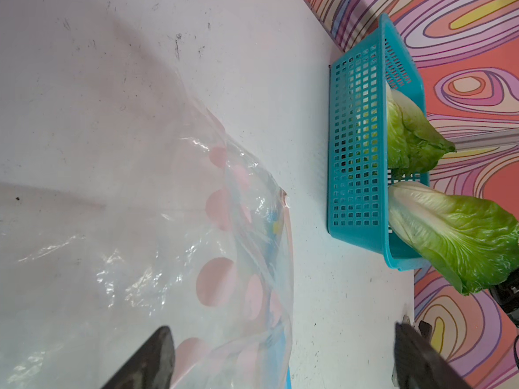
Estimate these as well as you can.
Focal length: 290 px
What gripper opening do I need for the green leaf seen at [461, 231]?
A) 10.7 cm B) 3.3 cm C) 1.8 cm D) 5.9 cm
A)

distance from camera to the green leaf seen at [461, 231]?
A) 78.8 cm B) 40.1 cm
B)

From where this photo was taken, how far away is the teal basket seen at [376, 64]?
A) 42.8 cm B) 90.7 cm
A)

